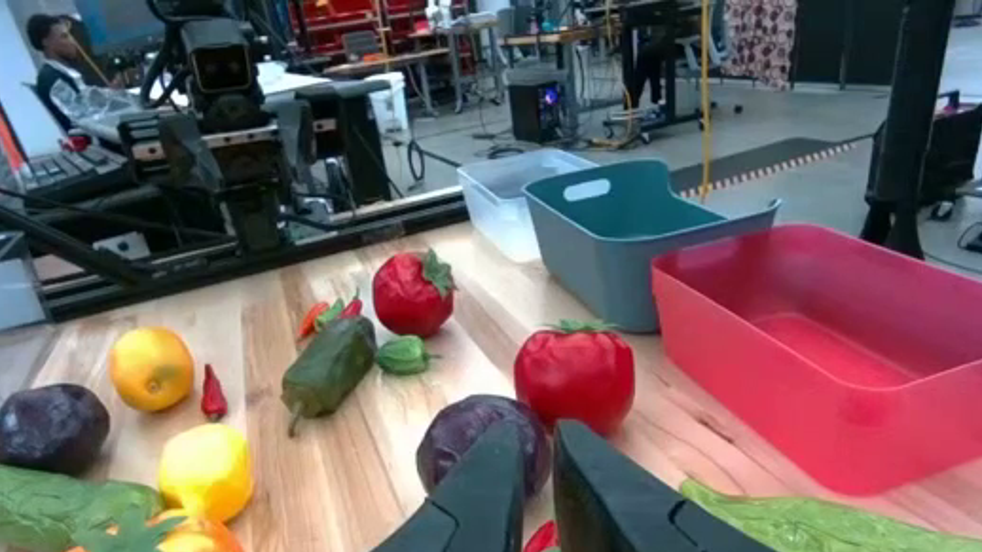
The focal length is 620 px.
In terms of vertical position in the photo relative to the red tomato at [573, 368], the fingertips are further down.
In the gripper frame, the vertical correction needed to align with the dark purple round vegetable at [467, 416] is 8.2 centimetres down.
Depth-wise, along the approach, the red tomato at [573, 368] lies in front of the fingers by 20.3 centimetres.
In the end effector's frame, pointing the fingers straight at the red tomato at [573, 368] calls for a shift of 3.8 centimetres to the right and 7.0 centimetres down.
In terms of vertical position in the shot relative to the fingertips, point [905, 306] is further up.
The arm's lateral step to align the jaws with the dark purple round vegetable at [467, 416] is 1.7 centimetres to the left.
